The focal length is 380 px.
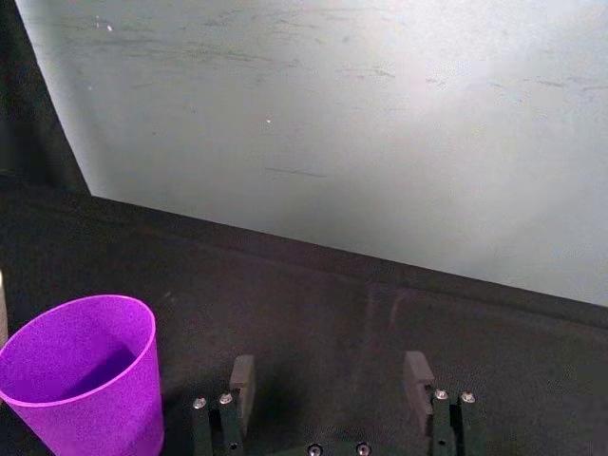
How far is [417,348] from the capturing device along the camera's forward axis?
0.914ft

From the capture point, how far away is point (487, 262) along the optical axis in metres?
0.656

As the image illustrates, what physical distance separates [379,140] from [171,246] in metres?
0.388

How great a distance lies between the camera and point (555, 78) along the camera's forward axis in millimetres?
496

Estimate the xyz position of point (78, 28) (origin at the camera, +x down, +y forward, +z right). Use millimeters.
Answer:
(-388, 717, -435)

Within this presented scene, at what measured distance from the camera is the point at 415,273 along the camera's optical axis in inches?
13.90

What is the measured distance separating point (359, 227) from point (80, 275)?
0.484 meters

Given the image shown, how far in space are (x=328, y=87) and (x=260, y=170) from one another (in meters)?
0.207

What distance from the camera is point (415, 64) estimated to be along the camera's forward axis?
0.545 m

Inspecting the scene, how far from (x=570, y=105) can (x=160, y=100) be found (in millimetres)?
686

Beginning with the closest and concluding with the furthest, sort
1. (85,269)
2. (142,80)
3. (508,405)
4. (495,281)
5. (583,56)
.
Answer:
(508,405) < (85,269) < (583,56) < (495,281) < (142,80)

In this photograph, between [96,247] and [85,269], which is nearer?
[85,269]

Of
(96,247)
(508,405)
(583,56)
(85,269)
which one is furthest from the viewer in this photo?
(583,56)

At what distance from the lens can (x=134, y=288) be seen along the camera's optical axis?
0.331m

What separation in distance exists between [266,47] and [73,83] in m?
0.460

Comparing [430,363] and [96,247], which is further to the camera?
[96,247]

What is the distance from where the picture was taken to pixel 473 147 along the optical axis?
22.55 inches

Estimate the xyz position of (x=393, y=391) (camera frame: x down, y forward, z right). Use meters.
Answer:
(0.110, 0.250, 0.061)

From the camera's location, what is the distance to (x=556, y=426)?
0.233m

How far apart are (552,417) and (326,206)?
1.695 feet

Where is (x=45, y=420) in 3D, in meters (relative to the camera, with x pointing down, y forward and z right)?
(0.085, 0.164, -0.114)

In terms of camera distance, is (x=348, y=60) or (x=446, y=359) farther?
(x=348, y=60)

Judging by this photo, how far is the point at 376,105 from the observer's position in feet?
1.946
